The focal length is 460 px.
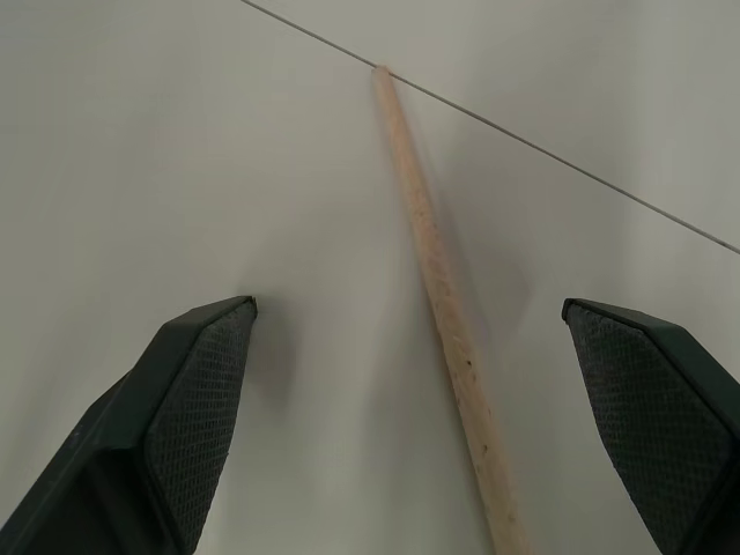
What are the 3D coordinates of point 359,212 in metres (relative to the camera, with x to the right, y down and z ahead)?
(-0.003, -0.017, 0.113)

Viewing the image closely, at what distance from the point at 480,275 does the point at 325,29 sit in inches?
3.27

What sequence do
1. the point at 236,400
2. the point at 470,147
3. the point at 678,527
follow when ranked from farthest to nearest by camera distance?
the point at 470,147 → the point at 236,400 → the point at 678,527

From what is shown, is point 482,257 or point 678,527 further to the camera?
point 482,257

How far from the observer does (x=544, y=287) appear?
0.366ft

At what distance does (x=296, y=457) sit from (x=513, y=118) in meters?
0.106

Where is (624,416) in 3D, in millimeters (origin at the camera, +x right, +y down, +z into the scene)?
(43, 23, 77)

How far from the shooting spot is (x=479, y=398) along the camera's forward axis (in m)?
0.099

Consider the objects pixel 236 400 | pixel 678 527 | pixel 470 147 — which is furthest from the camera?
pixel 470 147

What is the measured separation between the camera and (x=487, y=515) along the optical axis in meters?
0.093

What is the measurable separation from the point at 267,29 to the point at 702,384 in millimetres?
132

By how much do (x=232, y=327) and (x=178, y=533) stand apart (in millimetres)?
34

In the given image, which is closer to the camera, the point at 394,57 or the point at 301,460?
the point at 301,460

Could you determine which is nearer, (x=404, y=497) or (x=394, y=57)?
(x=404, y=497)

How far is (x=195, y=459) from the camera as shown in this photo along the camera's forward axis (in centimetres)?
6.9

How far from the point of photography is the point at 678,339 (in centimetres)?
7.1

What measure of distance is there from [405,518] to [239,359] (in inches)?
1.87

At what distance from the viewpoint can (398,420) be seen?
3.90 inches

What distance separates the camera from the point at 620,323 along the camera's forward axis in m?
0.080

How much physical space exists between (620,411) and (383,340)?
0.048 meters

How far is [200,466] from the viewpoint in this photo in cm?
7.0

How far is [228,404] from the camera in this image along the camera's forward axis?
82 mm

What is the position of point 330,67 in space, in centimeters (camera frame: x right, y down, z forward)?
(-1.1, -5.9, 12.6)
